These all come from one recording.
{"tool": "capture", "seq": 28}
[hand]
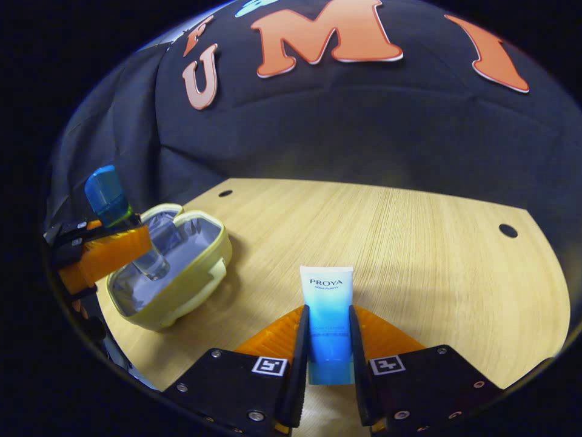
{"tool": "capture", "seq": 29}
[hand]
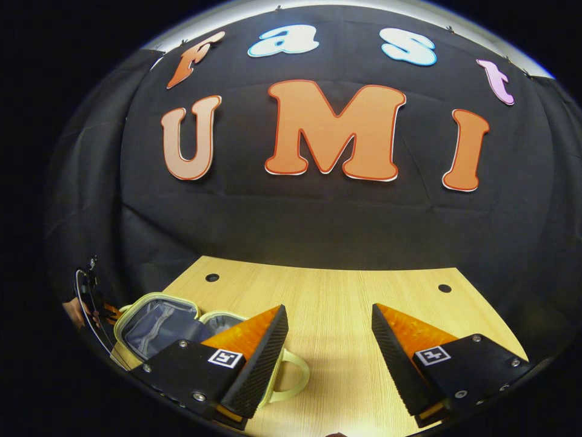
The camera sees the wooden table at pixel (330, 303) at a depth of 51.1 cm.
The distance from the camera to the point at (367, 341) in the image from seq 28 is 7.9 cm.
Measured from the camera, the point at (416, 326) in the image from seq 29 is 8.6 cm away.
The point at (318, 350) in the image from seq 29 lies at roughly 35.2 cm from the camera.
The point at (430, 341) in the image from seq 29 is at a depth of 6.5 cm.
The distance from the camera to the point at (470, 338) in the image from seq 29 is 4.7 cm.
